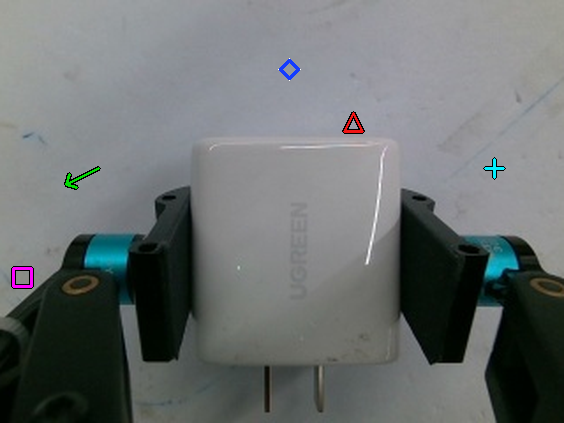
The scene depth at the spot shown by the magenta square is 4.3 inches.
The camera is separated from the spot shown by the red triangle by 4.6 inches.
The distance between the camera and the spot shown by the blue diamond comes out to 4.6 inches.
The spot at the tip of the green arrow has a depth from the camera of 4.4 inches.
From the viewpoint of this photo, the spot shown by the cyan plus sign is 4.7 inches away.
